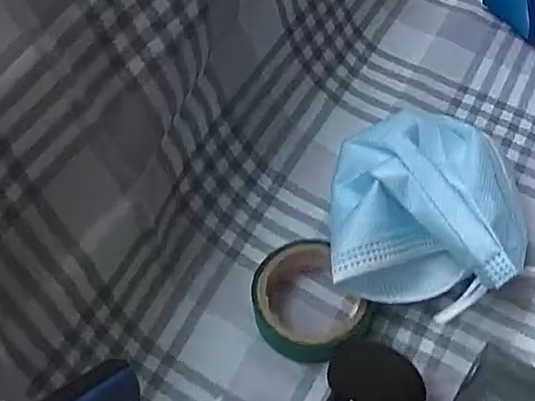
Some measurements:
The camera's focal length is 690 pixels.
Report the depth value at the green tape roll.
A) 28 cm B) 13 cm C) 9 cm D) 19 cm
A
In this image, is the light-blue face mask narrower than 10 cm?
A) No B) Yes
B
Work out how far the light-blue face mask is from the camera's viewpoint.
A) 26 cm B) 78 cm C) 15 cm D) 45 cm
A
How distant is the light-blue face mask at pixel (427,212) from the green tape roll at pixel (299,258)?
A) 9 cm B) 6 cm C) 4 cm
B
